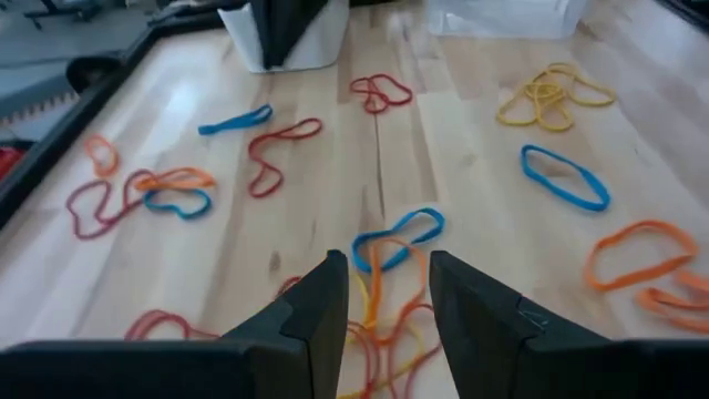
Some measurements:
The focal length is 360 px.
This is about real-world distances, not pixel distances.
**how far is it pixel (36, 331) to pixel (442, 171)**
0.331 m

**How far would I have to move to get from pixel (75, 52) to pixel (295, 73) in a straight line?**
3.549 m

**Depth reading at pixel (524, 54)?**
0.410 m

**Who's farther from the camera here, pixel (295, 73) or pixel (36, 331)?**
pixel (295, 73)

**Depth comparison between pixel (634, 242) and pixel (75, 52): which is farther?**
pixel (75, 52)

